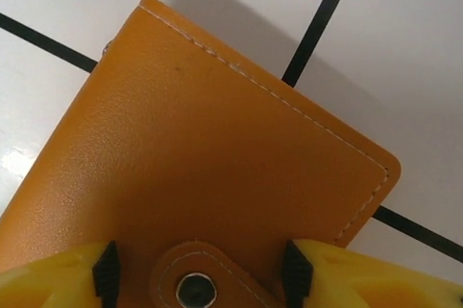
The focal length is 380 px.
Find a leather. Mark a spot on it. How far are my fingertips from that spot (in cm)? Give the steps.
Where the fingertips would meet: pixel (201, 260), depth ≈ 9.3 cm
Leather: pixel (181, 145), depth ≈ 8.8 cm
Ahead = object depth − fingertip depth = 8.8 − 9.3 = -0.5 cm
Right of the fingertips ≈ -0.5 cm
Down from the fingertips ≈ -2.9 cm
Straight-line distance = √(ahead² + right² + down²) = √((-0.5)² + (-0.5)² + (-2.9)²) = 3.0 cm
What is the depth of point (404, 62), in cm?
9.5
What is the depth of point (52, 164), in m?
0.092
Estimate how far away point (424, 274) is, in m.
0.070
